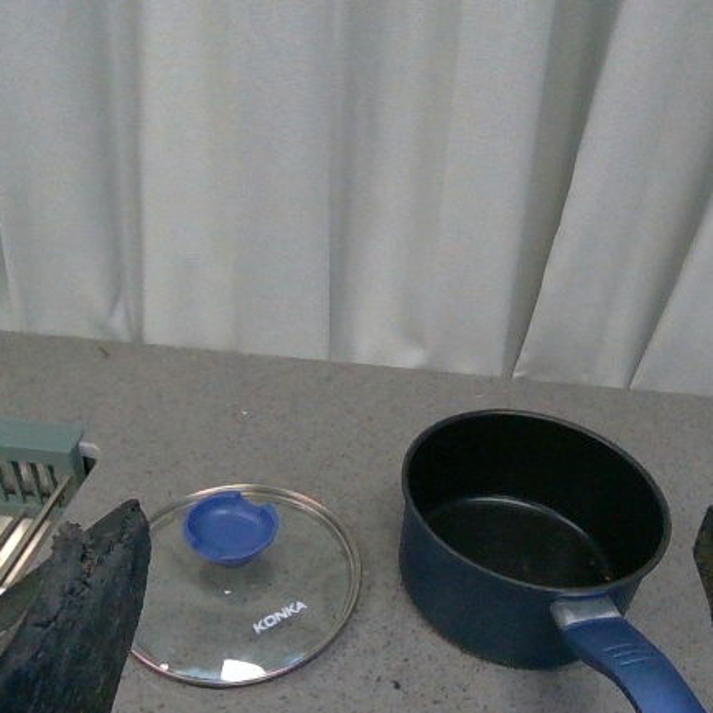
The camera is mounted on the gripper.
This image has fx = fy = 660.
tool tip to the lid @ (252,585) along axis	25.1 cm
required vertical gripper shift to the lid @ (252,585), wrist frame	26.7 cm down
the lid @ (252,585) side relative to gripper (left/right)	left
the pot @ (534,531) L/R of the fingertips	right
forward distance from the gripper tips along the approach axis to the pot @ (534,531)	31.1 cm
